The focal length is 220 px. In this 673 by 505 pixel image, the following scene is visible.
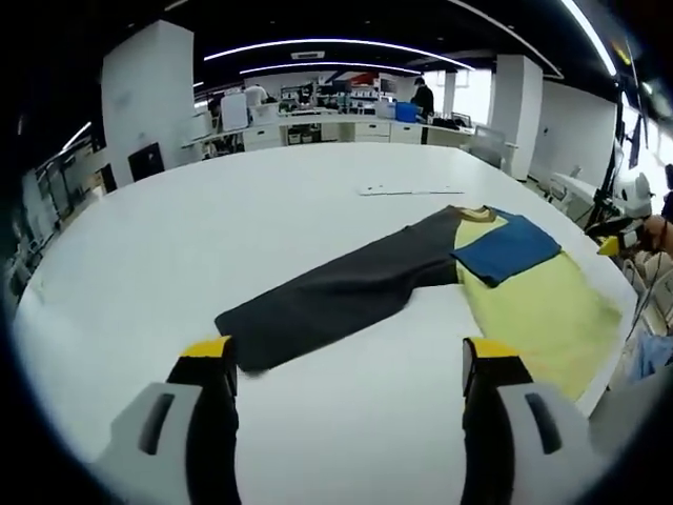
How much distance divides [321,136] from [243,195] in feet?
14.96

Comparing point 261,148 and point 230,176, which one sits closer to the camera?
point 230,176

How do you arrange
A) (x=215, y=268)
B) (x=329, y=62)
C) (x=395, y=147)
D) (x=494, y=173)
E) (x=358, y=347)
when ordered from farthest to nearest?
(x=329, y=62)
(x=395, y=147)
(x=494, y=173)
(x=215, y=268)
(x=358, y=347)

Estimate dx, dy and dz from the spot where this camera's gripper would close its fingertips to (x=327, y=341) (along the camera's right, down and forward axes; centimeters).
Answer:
(-1.7, 4.4, 8.7)

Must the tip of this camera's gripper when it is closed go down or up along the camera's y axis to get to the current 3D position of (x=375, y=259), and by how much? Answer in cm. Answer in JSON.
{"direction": "up", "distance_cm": 3.5}

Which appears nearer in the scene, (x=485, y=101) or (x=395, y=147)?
(x=395, y=147)

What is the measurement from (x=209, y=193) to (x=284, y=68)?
258.23 inches

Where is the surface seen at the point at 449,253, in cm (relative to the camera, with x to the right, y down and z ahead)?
(15.9, 0.8, 31.8)

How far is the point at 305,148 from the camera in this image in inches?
34.94

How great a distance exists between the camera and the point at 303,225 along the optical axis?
38.9 cm

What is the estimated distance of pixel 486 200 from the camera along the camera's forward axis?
50.7 cm

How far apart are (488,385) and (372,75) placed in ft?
23.14

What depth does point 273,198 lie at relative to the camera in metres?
0.49

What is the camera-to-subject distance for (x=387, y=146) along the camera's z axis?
3.049 ft

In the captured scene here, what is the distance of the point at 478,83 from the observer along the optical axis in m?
3.55

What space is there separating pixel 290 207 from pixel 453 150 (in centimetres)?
96.9

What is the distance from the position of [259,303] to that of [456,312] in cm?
23.8

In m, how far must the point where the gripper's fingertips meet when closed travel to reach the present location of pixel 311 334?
0.11

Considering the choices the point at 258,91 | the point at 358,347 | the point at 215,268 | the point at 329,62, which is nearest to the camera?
the point at 358,347

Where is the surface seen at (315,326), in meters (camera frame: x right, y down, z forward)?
(-0.033, 0.083, 0.223)

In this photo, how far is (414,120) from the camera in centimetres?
226.8

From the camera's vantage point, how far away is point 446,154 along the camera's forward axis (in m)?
0.91

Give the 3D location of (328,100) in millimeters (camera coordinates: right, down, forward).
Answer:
(-477, -3868, 4896)

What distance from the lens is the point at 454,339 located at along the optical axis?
0.21 m

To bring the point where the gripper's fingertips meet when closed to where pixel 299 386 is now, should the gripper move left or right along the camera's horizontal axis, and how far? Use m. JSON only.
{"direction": "left", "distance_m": 0.041}

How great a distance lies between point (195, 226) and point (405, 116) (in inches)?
102.88
